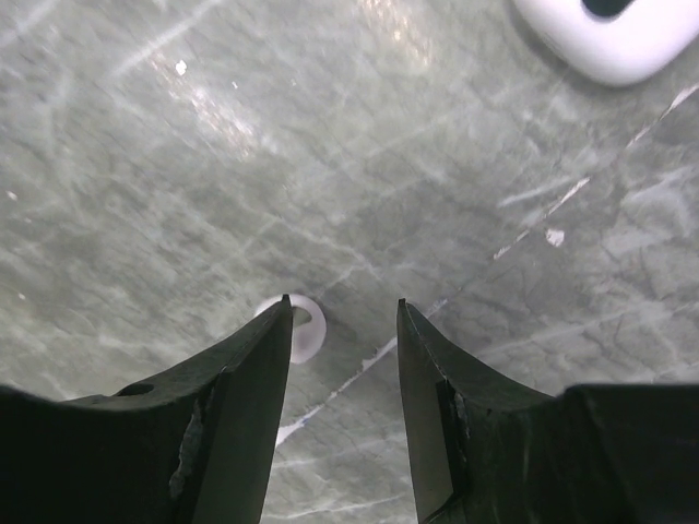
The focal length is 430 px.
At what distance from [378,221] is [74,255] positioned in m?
0.126

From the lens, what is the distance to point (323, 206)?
15.6cm

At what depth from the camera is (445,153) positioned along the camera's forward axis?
0.478 feet

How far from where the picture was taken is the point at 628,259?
14.8 centimetres

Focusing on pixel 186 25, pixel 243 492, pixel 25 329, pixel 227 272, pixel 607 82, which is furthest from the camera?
pixel 25 329

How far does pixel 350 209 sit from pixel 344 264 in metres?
0.021

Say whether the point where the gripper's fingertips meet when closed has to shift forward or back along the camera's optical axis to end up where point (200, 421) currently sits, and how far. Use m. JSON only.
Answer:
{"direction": "back", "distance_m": 0.081}

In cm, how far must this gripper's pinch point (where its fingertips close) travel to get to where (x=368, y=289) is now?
1.9

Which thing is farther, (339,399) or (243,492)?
(339,399)

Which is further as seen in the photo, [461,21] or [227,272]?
[227,272]

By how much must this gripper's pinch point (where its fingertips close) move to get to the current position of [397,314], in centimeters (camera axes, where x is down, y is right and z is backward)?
(0.3, 2.0, -1.5)

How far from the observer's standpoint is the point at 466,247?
15.4cm

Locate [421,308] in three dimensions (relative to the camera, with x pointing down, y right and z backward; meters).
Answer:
(0.019, 0.024, -0.163)

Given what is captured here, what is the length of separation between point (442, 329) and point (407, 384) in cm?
5.2

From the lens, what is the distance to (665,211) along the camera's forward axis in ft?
0.468

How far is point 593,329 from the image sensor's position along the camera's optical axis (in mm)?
157

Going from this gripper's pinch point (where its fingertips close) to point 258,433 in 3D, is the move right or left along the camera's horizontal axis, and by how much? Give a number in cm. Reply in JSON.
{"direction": "left", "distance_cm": 1.9}

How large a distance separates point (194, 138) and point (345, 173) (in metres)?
0.056

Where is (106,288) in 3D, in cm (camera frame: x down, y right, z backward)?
(1.2, -10.5, -17.8)

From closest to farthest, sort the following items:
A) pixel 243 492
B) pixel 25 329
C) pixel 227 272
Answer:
pixel 243 492 < pixel 227 272 < pixel 25 329

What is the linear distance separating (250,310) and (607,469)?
0.155m

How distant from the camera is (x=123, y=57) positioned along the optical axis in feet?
0.489

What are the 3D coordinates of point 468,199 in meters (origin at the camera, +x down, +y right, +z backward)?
(-0.021, 0.038, -0.149)

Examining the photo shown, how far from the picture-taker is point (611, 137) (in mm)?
138

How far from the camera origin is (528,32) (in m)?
0.132

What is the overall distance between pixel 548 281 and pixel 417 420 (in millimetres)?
84

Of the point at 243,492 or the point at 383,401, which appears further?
the point at 383,401
